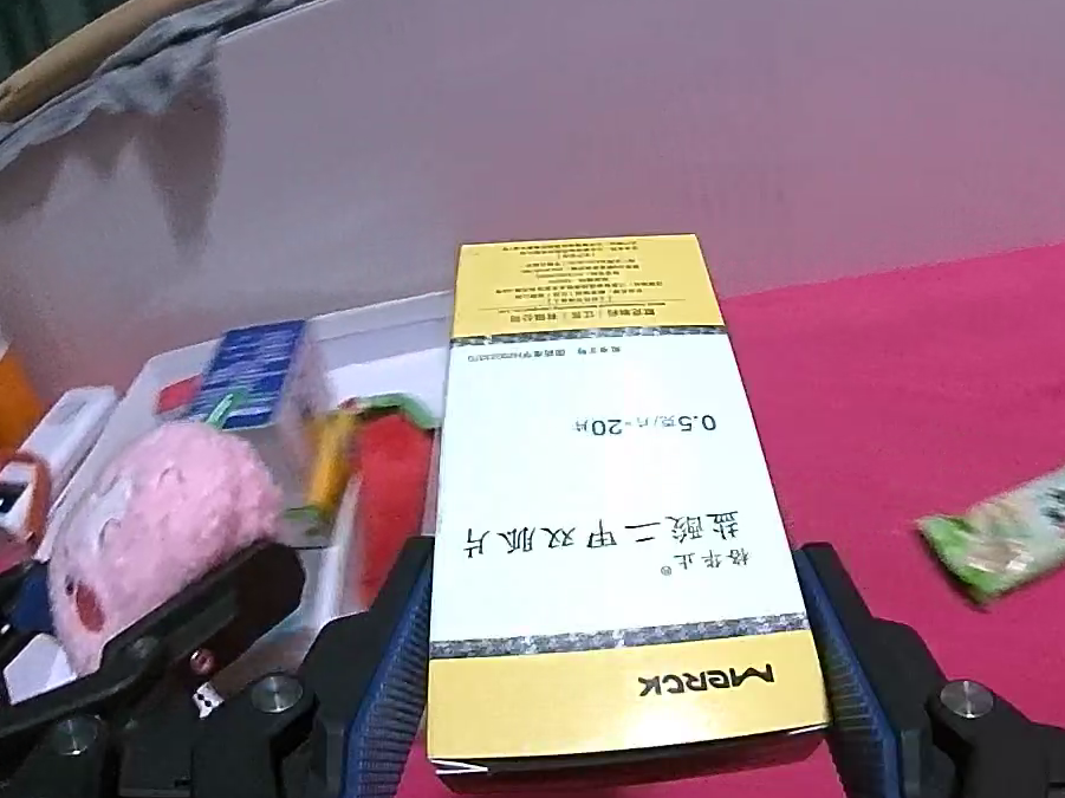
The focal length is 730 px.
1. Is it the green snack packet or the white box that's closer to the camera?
The green snack packet is the nearer one.
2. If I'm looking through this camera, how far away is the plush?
Close to 12.6 centimetres.
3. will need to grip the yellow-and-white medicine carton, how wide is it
Best guess: 5.2 centimetres.
